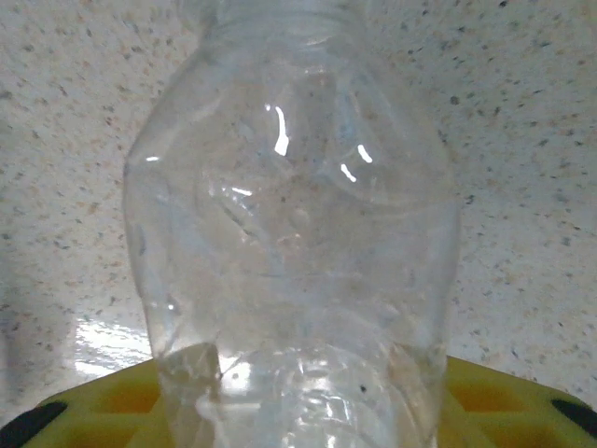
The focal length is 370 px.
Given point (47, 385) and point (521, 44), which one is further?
point (47, 385)

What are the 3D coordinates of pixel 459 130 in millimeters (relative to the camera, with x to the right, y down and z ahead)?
(66, -40, 150)

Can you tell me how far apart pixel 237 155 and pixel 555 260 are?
145 millimetres

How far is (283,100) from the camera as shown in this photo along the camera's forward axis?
5.90 inches

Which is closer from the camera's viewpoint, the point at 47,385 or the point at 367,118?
the point at 367,118

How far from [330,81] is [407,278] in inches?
3.52

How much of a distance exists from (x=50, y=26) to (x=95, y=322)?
12.8 centimetres

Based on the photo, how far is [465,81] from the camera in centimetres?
14.7

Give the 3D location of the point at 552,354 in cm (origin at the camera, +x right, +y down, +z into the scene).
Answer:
(11.4, 5.7, 16.3)

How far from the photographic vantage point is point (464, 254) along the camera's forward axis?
0.16 metres

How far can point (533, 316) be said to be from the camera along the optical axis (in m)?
0.16

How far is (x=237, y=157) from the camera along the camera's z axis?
156 millimetres

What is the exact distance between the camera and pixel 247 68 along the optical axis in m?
0.15

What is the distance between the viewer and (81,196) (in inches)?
6.25

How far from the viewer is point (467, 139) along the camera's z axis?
0.15 meters

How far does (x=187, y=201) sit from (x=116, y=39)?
7.2 centimetres
